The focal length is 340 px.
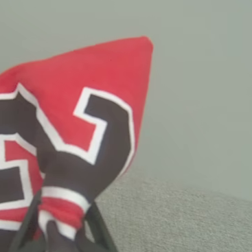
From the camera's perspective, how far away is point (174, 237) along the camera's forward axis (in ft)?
0.791

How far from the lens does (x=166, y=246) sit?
231 mm

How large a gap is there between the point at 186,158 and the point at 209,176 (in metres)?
0.058

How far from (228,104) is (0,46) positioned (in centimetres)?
34.8

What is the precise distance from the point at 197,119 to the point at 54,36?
25.3 centimetres

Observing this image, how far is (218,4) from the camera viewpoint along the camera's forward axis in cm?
47.7

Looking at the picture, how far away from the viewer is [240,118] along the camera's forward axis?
22.56 inches

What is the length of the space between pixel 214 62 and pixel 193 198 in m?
0.278

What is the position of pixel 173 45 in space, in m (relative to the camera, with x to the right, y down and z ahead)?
(0.061, -0.107, 0.502)

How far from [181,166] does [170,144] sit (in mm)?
53

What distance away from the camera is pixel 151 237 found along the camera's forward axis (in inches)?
9.14

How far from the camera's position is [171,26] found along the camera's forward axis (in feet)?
1.602

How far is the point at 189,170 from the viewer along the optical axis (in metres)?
0.625

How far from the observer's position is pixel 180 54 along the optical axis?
51.1cm

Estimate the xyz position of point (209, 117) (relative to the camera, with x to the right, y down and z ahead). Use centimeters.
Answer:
(12.5, -1.0, 56.9)

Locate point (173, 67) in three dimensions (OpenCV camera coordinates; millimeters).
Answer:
(64, -81, 521)

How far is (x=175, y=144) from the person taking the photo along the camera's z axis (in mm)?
593
